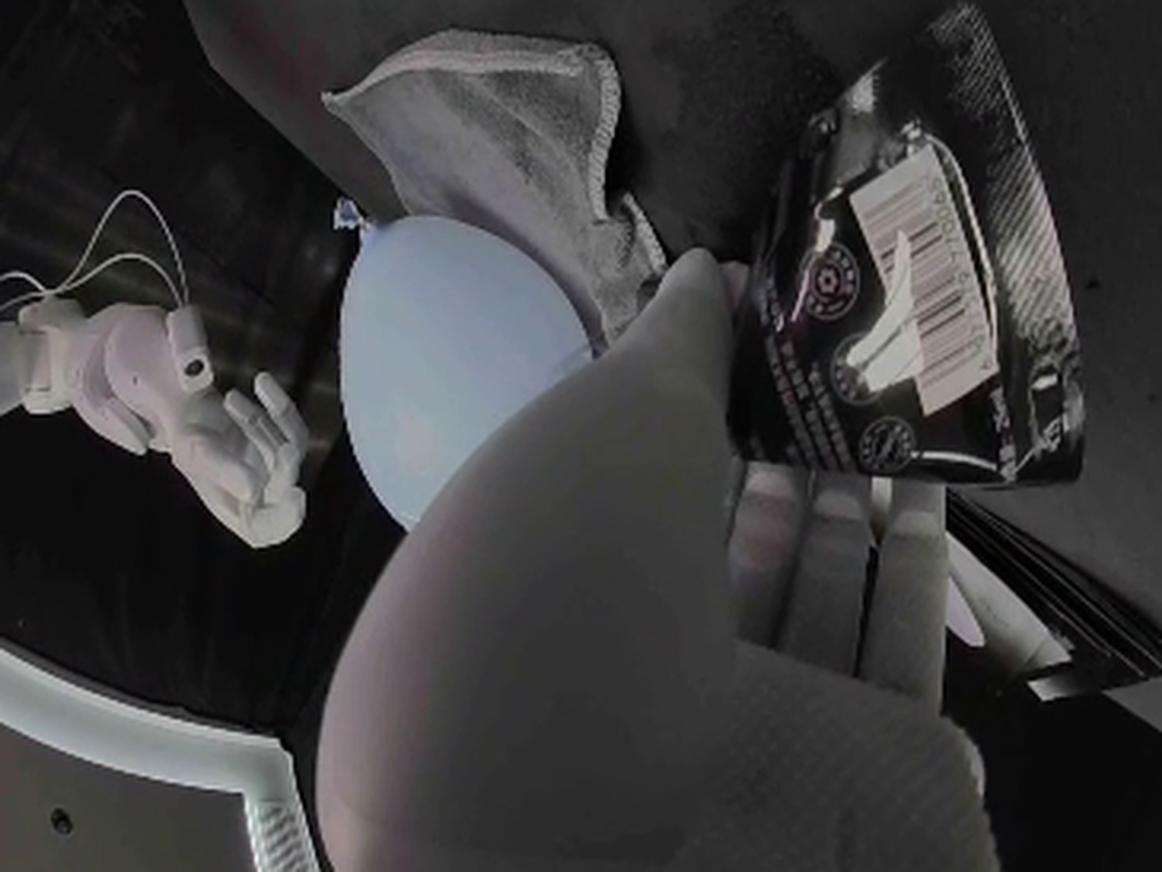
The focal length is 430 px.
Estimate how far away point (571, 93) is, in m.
0.123
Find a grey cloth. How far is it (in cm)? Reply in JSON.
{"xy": [495, 112], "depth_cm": 15.6}
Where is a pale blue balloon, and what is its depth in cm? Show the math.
Position in the image: (463, 367)
Opposite edges: (345, 420), (523, 252)
Size in pixels = √((523 - 345)² + (420 - 252)²) = 245 px
Real size ≈ 14.0 cm
Distance from the camera = focal length × real size / size in pixels = 430 × 14.0 / 245 = 24.6 cm
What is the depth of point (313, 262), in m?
1.060
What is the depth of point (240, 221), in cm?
89.0
